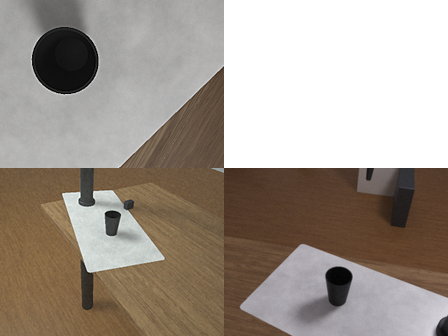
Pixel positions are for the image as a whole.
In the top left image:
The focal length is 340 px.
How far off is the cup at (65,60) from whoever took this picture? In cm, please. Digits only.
44.6
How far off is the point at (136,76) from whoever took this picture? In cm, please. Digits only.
45.7
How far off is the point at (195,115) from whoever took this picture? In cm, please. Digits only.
142.2
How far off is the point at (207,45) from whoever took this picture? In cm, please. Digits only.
45.5
